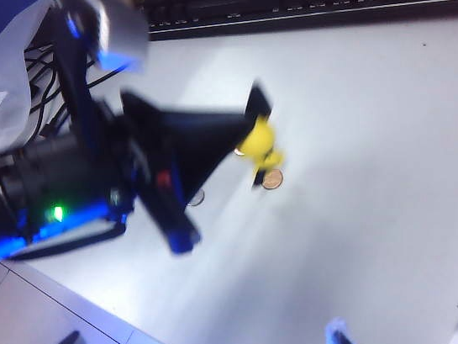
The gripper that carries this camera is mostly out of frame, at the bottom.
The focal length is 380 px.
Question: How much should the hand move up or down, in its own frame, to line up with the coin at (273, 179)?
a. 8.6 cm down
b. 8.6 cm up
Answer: a

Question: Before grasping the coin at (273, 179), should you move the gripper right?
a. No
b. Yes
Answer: b

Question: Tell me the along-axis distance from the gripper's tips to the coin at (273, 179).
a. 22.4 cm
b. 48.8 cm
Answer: a

